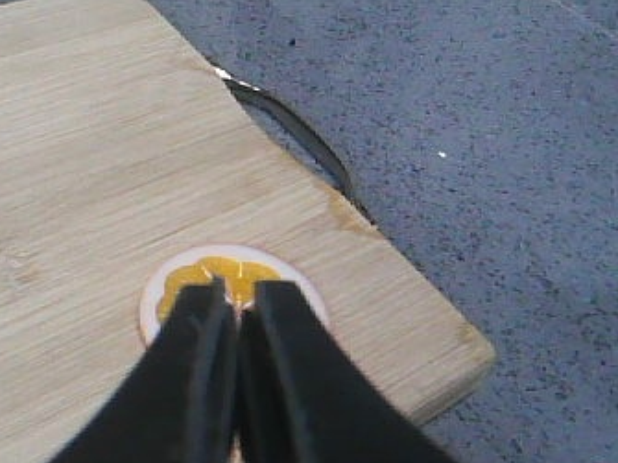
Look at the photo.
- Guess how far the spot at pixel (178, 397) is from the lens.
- Approx. 9.1 centimeters.
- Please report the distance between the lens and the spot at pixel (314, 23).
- Approx. 43.4 centimeters.
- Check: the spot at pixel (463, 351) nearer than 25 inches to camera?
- Yes.
